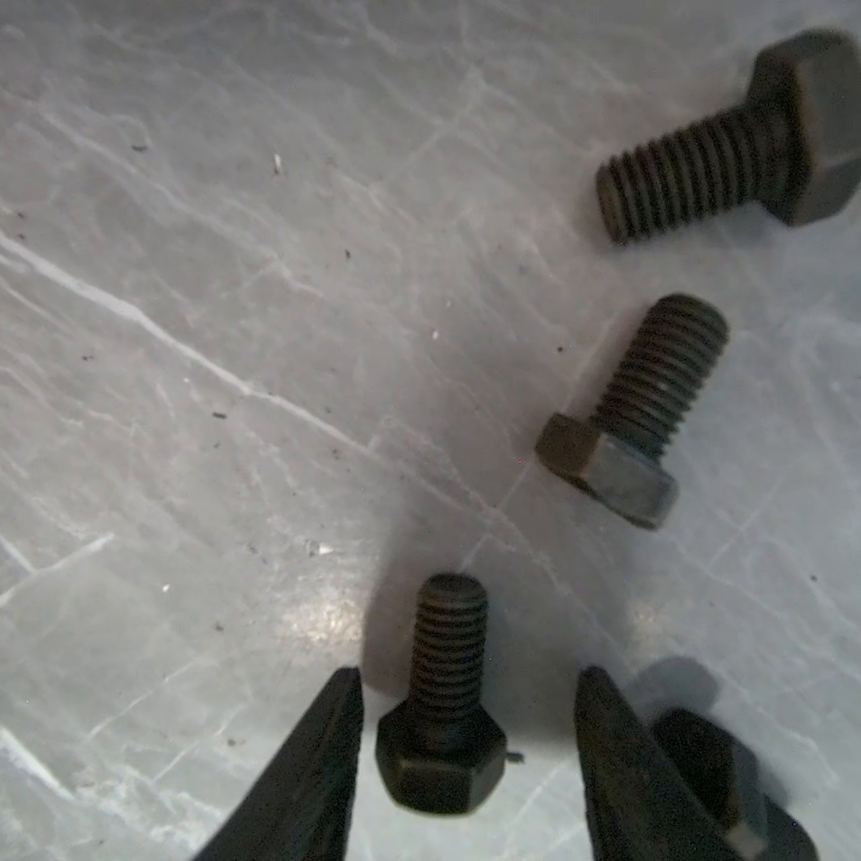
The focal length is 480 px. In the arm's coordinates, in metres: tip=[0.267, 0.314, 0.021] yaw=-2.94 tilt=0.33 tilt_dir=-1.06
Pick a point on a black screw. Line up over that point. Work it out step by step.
Black screw: pixel (438, 745)
Where the gripper would land: (463, 693)
Error right in the image ~ -0.003 m
Error up in the image ~ -0.003 m
Image right, in the arm's axes = (cos(yaw), sin(yaw)) = (cos(-2.94), sin(-2.94)) = (-0.980, -0.200)
Image up, in the arm's axes = (-sin(yaw), cos(yaw)) = (0.200, -0.980)
Move = error right * image right + error up * image up = -0.003 * (-0.980, -0.200) + (-0.003) * (0.200, -0.980) = (0.002, 0.004) m
Goal = tip + move = (0.267, 0.314) + (0.002, 0.004) = (0.269, 0.318) m
Distance to move = sqrt(0.002**2 + 0.004**2) = 0.004 m
Lined up before the move (within 0.02 m)? 0.004 < 0.02, so yes
